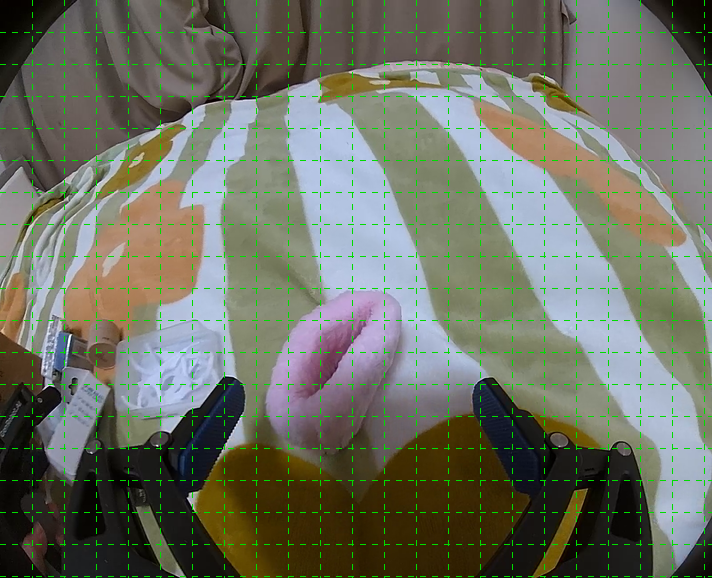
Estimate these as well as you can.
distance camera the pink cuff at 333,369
Approximately 11.4cm
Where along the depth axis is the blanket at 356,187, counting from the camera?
Approximately 20.0cm
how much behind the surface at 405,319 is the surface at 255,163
Approximately 7.7cm
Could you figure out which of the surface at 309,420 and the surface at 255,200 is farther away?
The surface at 255,200
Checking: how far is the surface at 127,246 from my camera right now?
Approximately 21.9cm
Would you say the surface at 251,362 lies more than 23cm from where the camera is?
No
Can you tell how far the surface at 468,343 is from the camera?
Approximately 14.9cm
